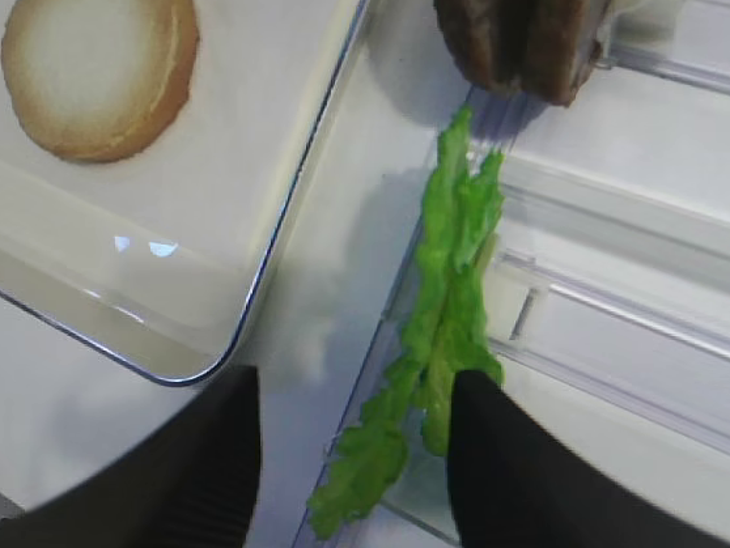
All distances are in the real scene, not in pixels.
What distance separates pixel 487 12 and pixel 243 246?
5.59 inches

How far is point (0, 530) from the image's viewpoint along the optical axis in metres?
0.065

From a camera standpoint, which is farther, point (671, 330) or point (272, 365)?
point (272, 365)

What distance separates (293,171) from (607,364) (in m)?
0.139

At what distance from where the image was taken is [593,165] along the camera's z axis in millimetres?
223

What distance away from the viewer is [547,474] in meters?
0.082

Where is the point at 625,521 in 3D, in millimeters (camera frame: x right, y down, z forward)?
(28, 27, 70)

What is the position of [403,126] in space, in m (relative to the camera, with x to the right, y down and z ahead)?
(0.015, -0.057, 0.248)

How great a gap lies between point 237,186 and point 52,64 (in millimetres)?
101

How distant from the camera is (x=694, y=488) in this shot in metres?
0.208

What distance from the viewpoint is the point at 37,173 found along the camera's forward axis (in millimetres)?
306

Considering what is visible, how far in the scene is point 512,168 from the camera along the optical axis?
23.3cm

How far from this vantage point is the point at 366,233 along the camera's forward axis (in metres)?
0.250

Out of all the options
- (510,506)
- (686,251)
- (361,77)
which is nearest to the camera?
(510,506)

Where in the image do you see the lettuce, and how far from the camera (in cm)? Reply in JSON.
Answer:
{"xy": [445, 318], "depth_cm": 14.7}

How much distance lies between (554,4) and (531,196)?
8.9 centimetres

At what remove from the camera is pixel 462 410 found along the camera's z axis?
0.356 feet

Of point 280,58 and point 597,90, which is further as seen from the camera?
point 280,58
